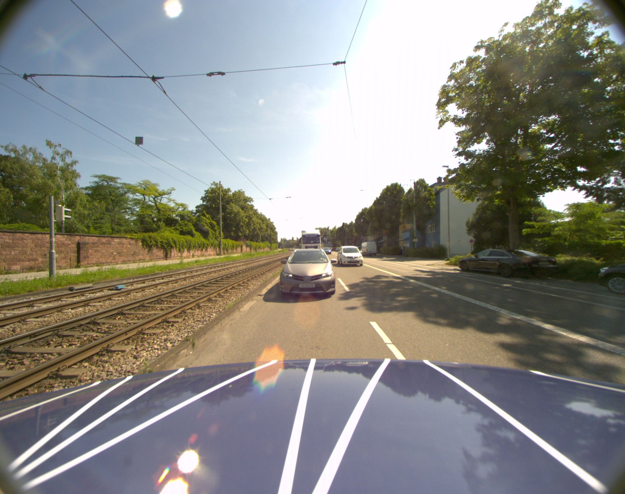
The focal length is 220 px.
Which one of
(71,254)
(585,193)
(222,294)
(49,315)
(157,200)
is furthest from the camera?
(157,200)

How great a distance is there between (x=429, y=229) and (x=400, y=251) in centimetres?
626

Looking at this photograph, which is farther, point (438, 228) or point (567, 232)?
point (438, 228)

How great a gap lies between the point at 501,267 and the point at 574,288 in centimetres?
270

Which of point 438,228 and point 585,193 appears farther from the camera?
point 438,228

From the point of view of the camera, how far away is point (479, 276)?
40.7 feet

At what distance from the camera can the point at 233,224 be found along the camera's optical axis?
4850 centimetres

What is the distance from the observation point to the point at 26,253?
1107 centimetres

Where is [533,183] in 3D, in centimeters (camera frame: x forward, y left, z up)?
(1383, -1384, 417)

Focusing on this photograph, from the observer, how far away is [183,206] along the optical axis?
42.5 metres

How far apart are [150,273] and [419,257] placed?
3012 cm

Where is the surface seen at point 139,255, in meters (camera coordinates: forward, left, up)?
(18.13, 14.37, -0.46)

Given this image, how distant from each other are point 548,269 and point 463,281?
12.8 ft

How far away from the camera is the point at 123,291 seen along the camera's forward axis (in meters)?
8.34

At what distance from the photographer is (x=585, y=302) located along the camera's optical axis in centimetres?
649

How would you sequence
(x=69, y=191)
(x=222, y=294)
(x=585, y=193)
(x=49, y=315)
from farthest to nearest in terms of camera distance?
(x=69, y=191), (x=585, y=193), (x=222, y=294), (x=49, y=315)

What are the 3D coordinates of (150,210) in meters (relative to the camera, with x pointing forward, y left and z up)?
(41.60, 31.03, 7.32)

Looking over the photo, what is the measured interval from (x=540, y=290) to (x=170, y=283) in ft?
48.8

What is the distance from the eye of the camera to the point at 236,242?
43.1 m

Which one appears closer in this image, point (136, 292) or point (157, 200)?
point (136, 292)

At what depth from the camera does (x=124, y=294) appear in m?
8.10

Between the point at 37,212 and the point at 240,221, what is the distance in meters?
28.4

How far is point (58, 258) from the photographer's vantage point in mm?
12411
